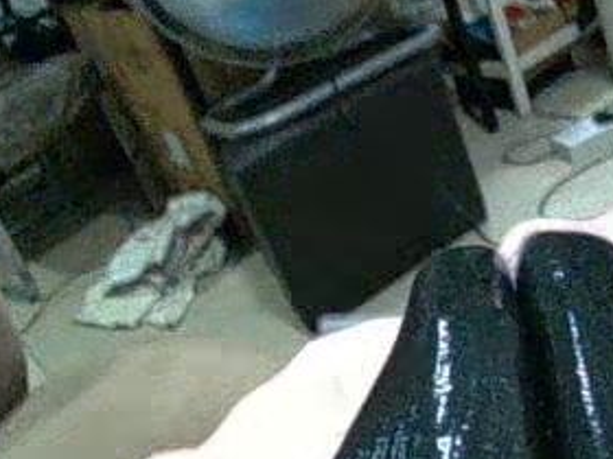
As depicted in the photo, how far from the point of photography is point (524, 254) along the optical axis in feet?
0.30

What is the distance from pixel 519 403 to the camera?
67 mm

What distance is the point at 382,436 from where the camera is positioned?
2.63 inches

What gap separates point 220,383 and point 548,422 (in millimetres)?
592

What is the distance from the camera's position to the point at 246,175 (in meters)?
1.30

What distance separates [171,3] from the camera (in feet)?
4.36

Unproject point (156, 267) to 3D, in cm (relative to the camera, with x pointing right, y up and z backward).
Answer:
(-26.9, -6.9, -169.4)

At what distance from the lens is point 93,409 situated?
68.0 centimetres

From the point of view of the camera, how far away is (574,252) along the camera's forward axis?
0.09 metres

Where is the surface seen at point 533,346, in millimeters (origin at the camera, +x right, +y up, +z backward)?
(20, -10, -77)

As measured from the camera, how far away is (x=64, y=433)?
658 millimetres

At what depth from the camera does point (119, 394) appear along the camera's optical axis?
686mm

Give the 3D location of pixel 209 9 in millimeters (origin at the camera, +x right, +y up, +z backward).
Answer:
(-141, 321, -1335)
